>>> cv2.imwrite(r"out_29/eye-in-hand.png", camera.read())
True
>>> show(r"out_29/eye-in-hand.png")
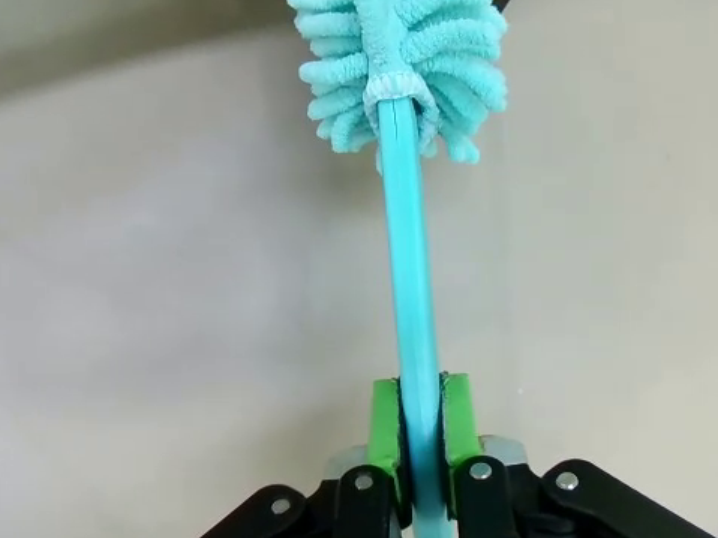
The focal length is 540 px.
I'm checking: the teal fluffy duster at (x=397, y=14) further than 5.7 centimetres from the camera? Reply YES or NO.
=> YES
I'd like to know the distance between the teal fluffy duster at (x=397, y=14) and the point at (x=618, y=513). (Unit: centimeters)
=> around 12.7 centimetres
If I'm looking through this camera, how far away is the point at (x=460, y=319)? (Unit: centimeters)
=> around 28.0 centimetres
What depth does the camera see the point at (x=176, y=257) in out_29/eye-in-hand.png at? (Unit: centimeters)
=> around 26.3 centimetres
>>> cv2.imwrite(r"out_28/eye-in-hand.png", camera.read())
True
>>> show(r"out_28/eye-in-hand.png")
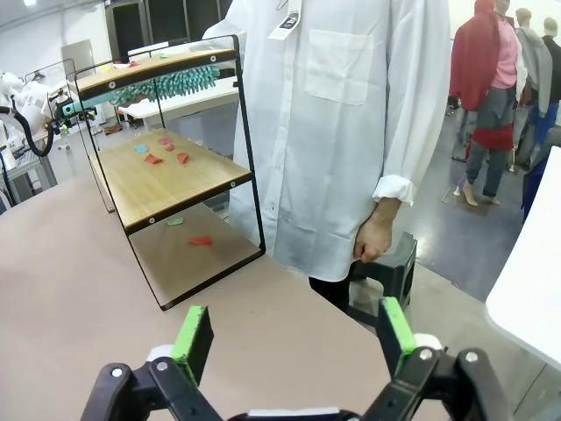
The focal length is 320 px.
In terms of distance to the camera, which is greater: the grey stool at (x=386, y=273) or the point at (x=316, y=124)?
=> the grey stool at (x=386, y=273)
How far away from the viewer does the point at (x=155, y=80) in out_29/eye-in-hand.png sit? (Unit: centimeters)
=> around 27.0 centimetres
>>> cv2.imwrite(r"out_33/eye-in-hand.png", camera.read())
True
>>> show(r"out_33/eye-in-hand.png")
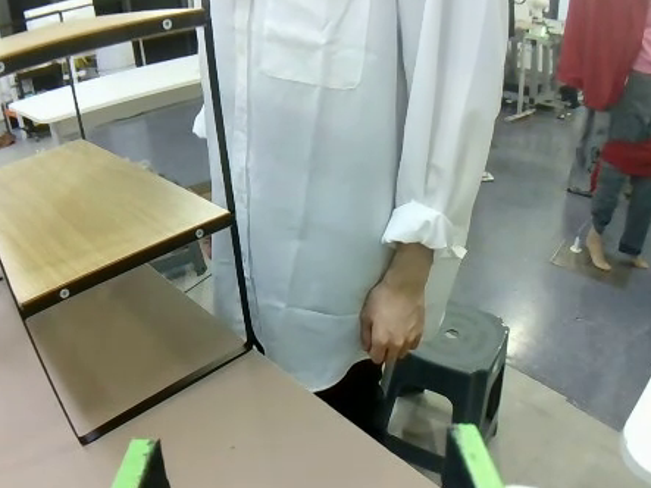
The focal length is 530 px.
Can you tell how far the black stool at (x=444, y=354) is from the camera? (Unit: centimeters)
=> around 117.6 centimetres
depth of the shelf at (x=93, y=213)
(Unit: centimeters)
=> around 48.6 centimetres
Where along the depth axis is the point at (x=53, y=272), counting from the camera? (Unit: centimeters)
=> around 39.2 centimetres
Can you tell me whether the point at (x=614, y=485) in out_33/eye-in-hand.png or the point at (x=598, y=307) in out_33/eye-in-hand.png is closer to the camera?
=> the point at (x=614, y=485) in out_33/eye-in-hand.png
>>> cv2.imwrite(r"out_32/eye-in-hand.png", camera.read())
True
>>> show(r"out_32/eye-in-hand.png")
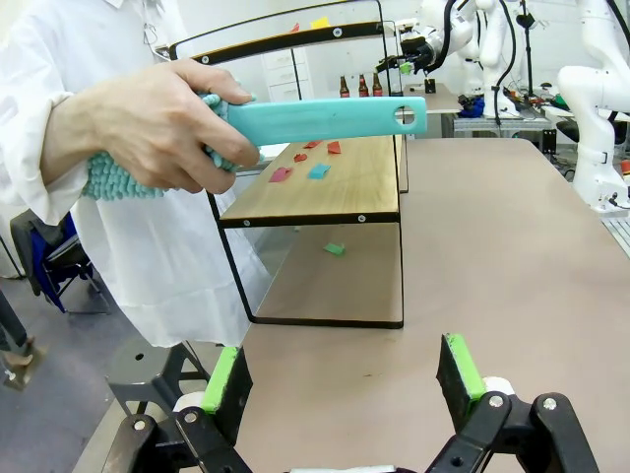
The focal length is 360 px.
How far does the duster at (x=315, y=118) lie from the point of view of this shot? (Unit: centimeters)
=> around 22.9 centimetres
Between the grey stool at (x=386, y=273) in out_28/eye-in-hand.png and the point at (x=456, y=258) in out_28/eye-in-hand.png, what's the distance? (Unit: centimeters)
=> around 81.3 centimetres
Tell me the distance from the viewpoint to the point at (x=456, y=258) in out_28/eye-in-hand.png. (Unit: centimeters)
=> around 164.7 centimetres
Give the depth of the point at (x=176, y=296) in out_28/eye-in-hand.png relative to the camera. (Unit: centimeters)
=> around 48.8 centimetres
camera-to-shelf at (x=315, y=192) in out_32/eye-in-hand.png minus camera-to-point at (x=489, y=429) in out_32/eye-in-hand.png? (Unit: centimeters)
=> around 33.3 centimetres
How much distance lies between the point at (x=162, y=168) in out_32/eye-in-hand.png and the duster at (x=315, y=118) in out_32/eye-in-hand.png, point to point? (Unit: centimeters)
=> around 10.6 centimetres
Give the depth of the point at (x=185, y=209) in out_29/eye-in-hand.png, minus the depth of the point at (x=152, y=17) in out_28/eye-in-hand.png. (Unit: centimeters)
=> -485.3 centimetres
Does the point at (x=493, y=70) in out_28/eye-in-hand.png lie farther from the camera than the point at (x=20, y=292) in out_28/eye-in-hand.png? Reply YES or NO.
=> YES
